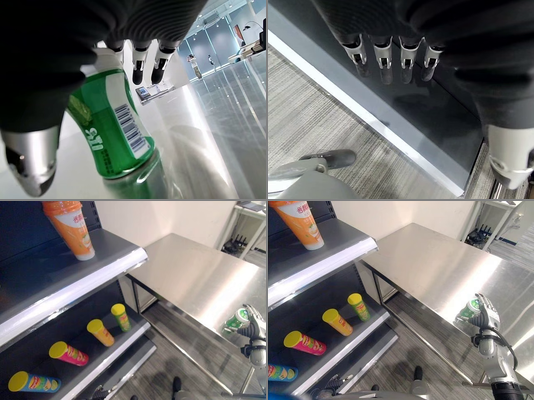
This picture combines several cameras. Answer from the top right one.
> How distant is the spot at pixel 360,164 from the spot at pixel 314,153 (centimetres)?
15.6 cm
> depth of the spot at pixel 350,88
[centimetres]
39.3 cm
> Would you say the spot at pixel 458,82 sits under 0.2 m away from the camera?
yes
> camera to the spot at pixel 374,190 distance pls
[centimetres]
46.9 cm
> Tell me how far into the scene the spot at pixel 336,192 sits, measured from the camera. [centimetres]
13.2 cm
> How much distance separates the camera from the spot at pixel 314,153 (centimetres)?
45.9 cm
